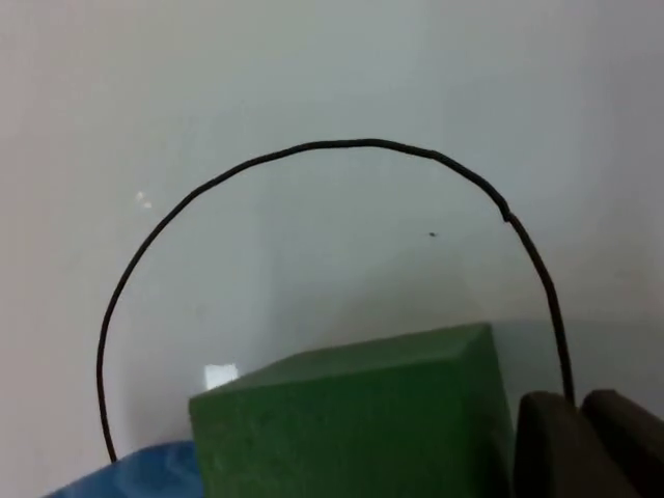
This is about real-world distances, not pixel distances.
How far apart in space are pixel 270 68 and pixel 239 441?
101 mm

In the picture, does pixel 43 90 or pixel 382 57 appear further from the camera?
pixel 43 90

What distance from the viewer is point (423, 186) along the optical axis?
0.504ft

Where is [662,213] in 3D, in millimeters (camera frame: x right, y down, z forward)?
(70, -11, 136)

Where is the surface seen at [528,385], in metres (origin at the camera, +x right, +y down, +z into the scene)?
(0.045, 0.027, 0.146)

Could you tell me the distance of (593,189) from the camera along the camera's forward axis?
0.460 feet

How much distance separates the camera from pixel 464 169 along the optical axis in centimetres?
15.0

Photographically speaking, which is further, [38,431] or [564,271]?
[38,431]

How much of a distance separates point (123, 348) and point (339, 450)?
105mm

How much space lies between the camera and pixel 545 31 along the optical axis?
0.143m

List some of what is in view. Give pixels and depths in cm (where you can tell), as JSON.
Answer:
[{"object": "blue cube", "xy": [136, 476]}, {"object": "green cube", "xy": [353, 416], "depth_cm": 10.0}]

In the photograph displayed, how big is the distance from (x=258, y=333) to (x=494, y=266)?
64 millimetres

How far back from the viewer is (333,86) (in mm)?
161

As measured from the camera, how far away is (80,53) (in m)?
0.189

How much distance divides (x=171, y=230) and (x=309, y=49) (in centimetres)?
6.3

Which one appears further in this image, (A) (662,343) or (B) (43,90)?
(B) (43,90)

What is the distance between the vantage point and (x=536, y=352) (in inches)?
5.72

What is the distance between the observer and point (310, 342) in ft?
0.541
